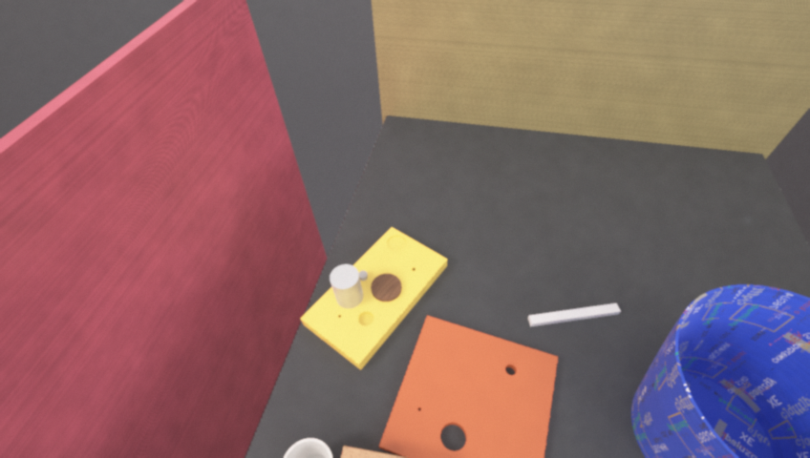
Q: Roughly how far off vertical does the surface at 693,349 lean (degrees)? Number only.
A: 9
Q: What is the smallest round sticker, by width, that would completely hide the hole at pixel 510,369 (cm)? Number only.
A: 1.4
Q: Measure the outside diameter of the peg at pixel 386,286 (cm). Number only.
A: 4.4
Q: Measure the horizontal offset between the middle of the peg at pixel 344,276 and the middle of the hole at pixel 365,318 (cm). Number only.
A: 4.2
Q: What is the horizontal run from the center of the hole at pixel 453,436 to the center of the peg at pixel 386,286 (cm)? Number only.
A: 20.6
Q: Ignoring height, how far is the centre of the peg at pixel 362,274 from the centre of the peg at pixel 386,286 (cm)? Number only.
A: 3.9
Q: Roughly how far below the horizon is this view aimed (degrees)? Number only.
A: 51
